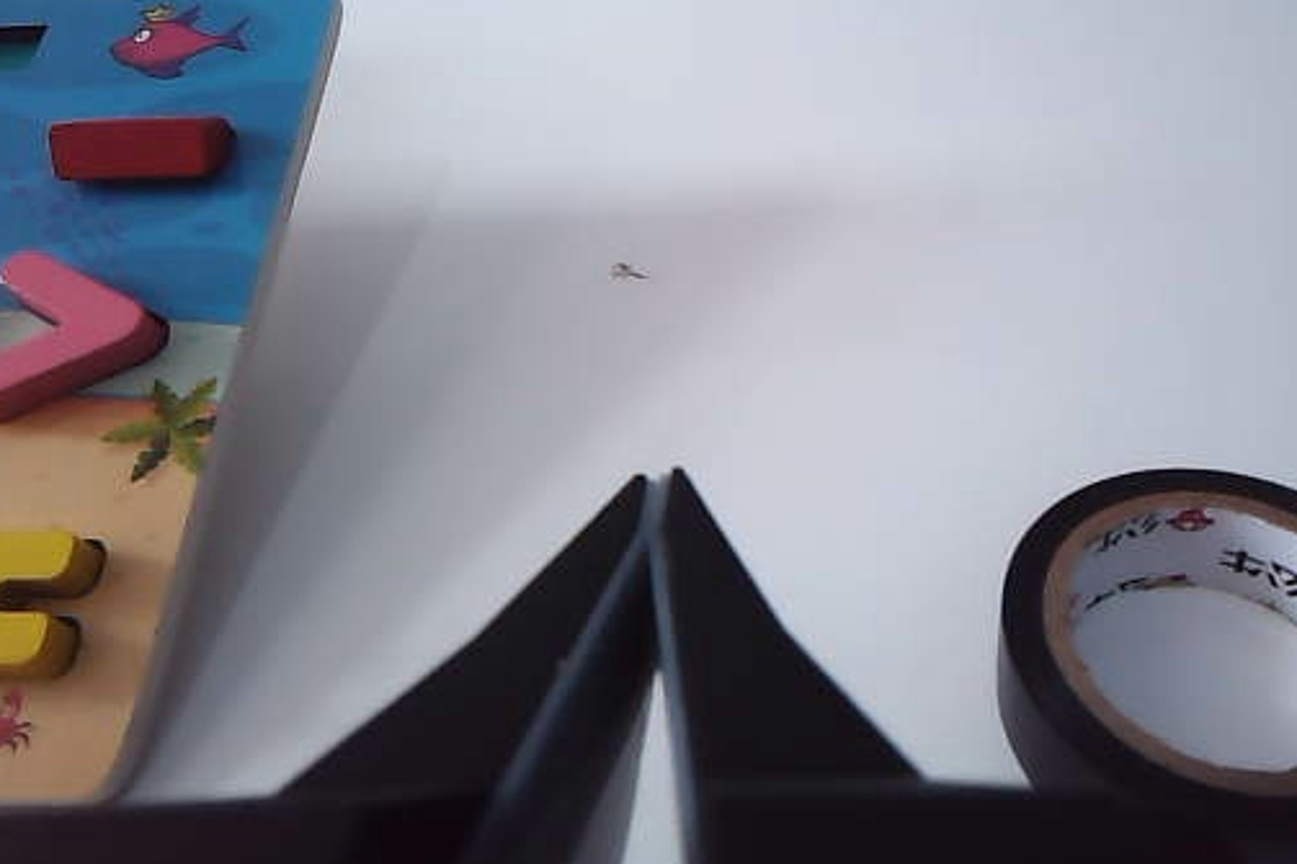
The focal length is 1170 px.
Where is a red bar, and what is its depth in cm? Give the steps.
Location: (158, 148)
Edges: (50, 152), (230, 146)
Size in pixels = sqrt((230 - 50)**2 + (152 - 146)**2) = 180 px
Actual size ~ 3.6 cm
Depth = focal length * actual size / size in pixels = 1170 * 3.6 / 180 = 23.4 cm
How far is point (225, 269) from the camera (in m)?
0.235
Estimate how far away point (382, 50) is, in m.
0.395
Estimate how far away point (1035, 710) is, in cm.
16.9
